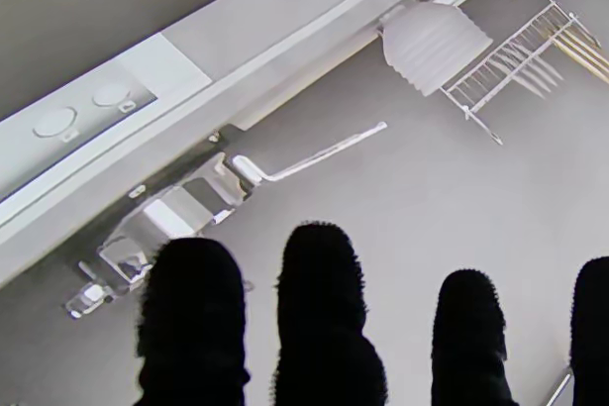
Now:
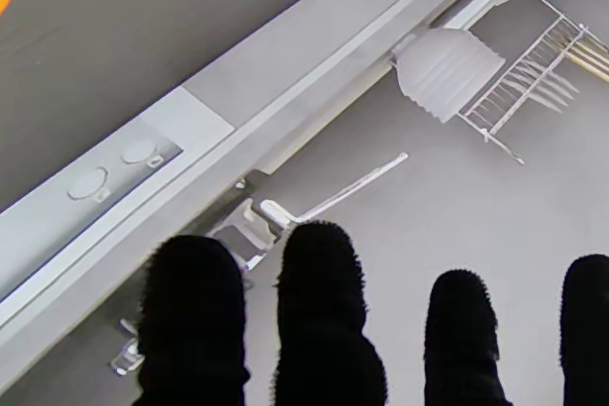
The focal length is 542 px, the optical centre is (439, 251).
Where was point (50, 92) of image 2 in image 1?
[21, 19]
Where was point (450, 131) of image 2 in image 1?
[431, 104]
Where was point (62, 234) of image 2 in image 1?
[25, 171]
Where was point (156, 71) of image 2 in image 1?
[135, 13]
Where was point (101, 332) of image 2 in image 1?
[57, 272]
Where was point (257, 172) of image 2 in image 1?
[232, 127]
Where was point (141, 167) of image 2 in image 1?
[112, 111]
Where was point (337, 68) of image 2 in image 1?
[322, 32]
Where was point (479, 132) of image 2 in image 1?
[461, 108]
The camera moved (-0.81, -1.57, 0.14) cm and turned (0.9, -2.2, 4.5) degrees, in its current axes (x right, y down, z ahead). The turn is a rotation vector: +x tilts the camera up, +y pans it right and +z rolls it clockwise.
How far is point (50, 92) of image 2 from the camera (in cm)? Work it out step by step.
Match in image 1: (21, 19)
Lens distortion: too large to triangulate
Depth by eye ≈ 31.7 cm
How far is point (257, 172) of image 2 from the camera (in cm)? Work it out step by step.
Match in image 1: (232, 127)
Lens distortion: small
With the camera's turn undone = (232, 127) rotated by (-0.9, 2.2, -4.5) degrees = (248, 153)
Disparity in y = 153 − 172 = -19 px
Pixels from centre = 153 − 251 = -98 px
Depth = (focal length × move down − pixels from centre × move ahead) ÷ disparity = (542 × (-1.57) − (-98) × 0.14) ÷ (-19) = (-850.94 − (-13.72)) ÷ (-19) = -837.22 ÷ (-19) = 44.1 cm
